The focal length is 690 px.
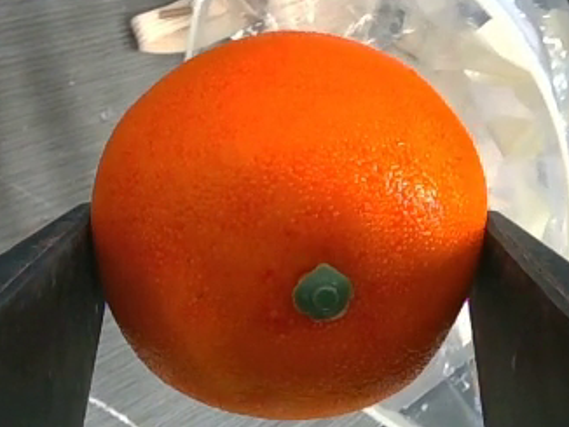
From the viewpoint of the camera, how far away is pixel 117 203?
0.119m

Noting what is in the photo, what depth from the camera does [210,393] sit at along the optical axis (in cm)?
12.6

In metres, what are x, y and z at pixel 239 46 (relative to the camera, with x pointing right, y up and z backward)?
(-0.008, 0.030, -0.121)

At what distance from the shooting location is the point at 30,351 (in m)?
0.104

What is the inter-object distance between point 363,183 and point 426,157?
13 mm

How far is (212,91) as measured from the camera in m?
0.115

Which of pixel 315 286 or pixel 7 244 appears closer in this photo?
pixel 315 286

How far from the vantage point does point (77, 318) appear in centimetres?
12.6

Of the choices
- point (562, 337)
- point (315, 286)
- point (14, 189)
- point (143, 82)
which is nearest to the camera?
point (562, 337)

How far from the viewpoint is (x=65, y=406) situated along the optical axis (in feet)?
0.396

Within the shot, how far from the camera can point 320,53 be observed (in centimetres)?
11.8

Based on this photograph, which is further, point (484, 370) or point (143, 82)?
point (143, 82)

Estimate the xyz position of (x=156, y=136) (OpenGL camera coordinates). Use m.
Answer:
(-0.022, 0.013, -0.116)

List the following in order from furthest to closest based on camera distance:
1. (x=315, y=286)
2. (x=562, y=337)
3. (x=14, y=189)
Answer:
1. (x=14, y=189)
2. (x=315, y=286)
3. (x=562, y=337)

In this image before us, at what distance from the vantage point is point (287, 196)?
0.110m

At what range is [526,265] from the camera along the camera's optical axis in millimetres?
108

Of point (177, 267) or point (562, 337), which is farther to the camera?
point (177, 267)

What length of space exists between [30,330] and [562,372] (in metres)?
0.075

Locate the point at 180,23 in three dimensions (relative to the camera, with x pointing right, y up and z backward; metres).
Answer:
(-0.041, 0.074, -0.262)

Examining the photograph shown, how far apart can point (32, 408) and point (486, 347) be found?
7.7 cm

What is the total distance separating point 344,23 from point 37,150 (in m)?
0.128

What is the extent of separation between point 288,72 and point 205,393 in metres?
0.059
